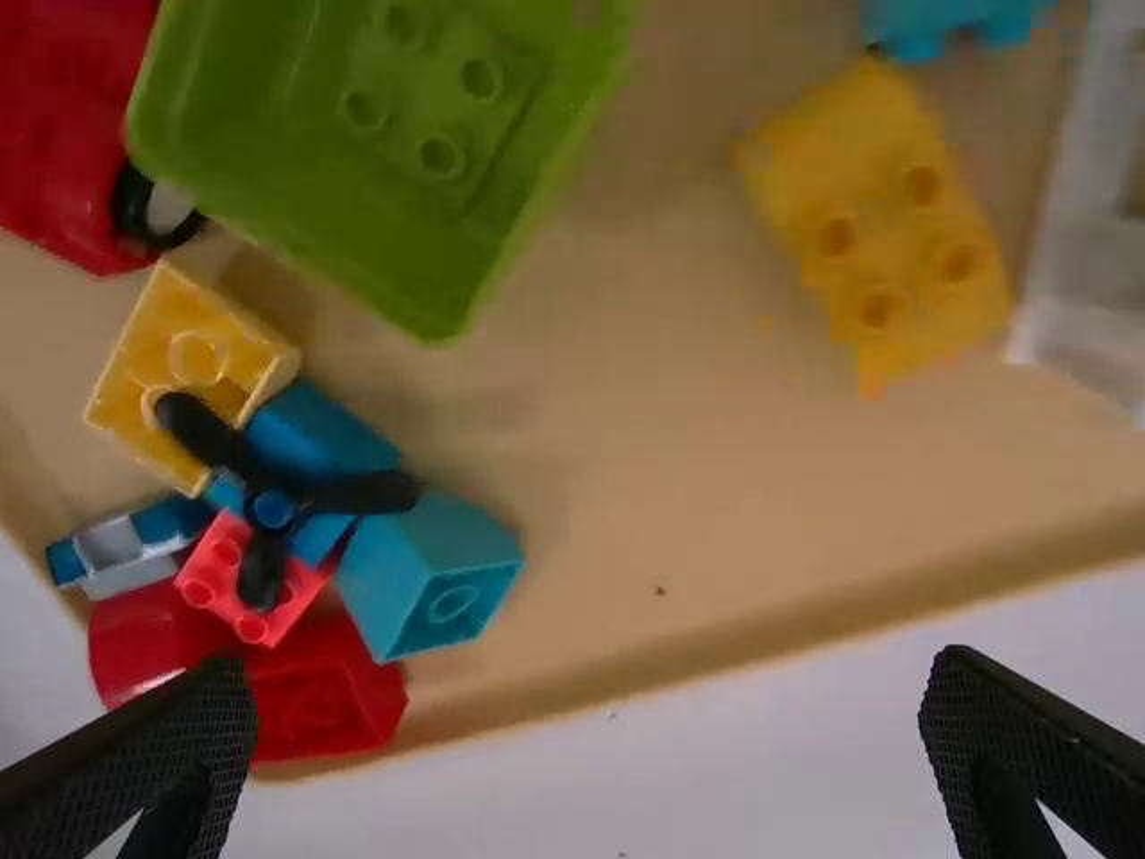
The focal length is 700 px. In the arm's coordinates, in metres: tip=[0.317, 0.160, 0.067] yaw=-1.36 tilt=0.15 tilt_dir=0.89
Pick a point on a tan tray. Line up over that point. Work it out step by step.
Tan tray: pixel (721, 510)
Going straight down, the gripper lands at: (623, 451)
Gap right in the picture: about 0.025 m
Gap up in the picture: about -0.016 m
Picture right, in the arm's axes = (cos(yaw), sin(yaw)) = (cos(-1.36), sin(-1.36)) = (0.209, -0.978)
Picture up, in the arm's axes = (-sin(yaw), cos(yaw)) = (0.978, 0.209)
Move = gap right * picture right + gap up * picture up = 0.025 * (0.209, -0.978) + (-0.016) * (0.978, 0.209) = (-0.010, -0.028) m
New position = tip + move = (0.317, 0.160) + (-0.010, -0.028) = (0.307, 0.132) m
Length of the move = sqrt((-0.010)^2 + (-0.028)^2) = 0.030 m
Lined up before moving (within 0.02 m)? 0.030 >= 0.02, so no
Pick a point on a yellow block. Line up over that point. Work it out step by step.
Yellow block: pixel (185, 340)
Going straight down, the gripper lands at: (623, 451)
Gap right in the picture: about -0.100 m
Gap up in the picture: about 0.033 m
Picture right, in the arm's axes = (cos(yaw), sin(yaw)) = (cos(-1.36), sin(-1.36)) = (0.209, -0.978)
Picture up, in the arm's axes = (-sin(yaw), cos(yaw)) = (0.978, 0.209)
Move = gap right * picture right + gap up * picture up = -0.100 * (0.209, -0.978) + 0.033 * (0.978, 0.209) = (0.011, 0.105) m
New position = tip + move = (0.317, 0.160) + (0.011, 0.105) = (0.328, 0.265) m
Length of the move = sqrt(0.011^2 + 0.105^2) = 0.106 m
Lined up before moving (within 0.02 m)? 0.106 >= 0.02, so no
